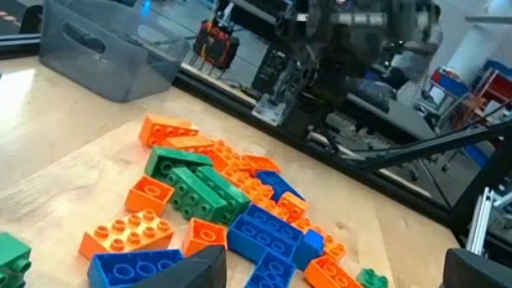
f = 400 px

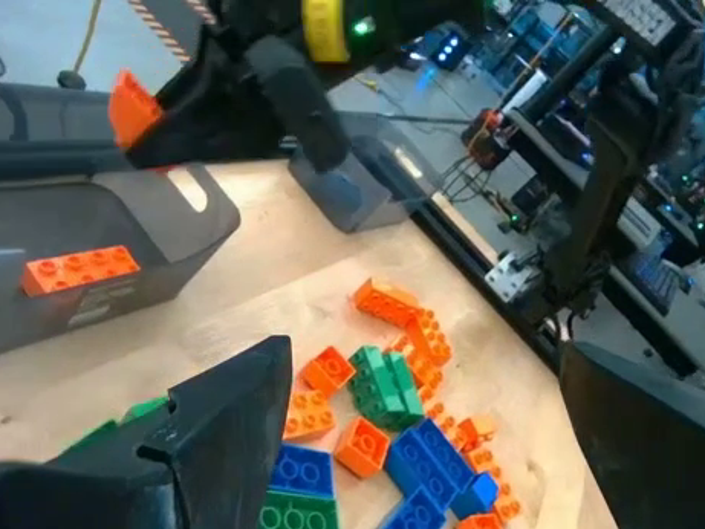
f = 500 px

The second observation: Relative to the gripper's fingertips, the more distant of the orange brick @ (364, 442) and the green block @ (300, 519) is the orange brick.
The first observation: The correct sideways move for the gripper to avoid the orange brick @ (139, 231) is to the right.
